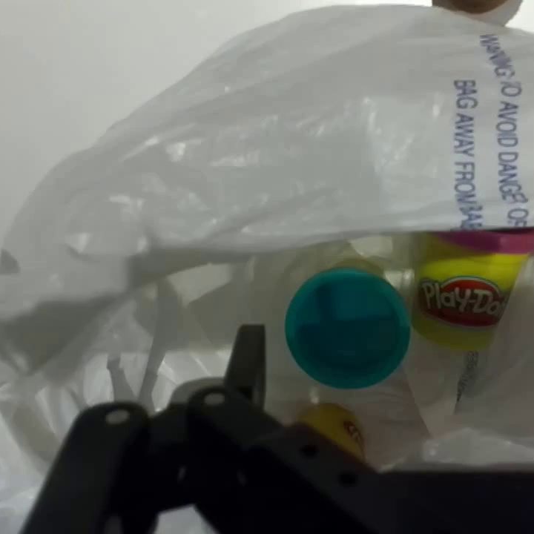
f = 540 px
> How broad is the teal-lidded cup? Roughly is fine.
about 5 centimeters
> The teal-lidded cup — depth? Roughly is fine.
about 23 centimeters
